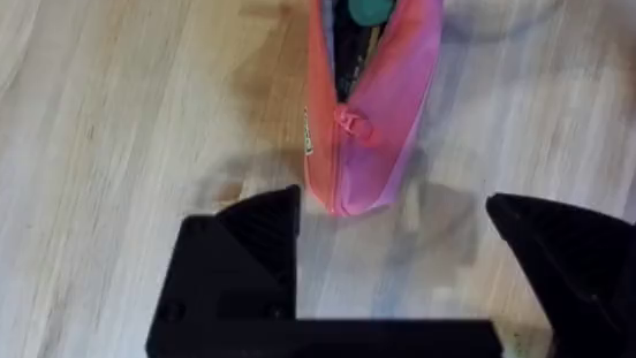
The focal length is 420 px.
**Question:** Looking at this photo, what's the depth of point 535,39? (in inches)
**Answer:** 15 in

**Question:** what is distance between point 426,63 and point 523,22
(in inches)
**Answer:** 5 in

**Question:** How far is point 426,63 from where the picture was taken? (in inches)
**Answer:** 13 in

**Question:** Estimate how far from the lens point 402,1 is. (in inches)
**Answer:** 12 in

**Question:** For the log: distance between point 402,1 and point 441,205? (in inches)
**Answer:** 7 in

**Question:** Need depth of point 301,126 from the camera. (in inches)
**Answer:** 15 in

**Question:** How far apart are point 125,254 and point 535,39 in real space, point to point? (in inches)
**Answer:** 16 in

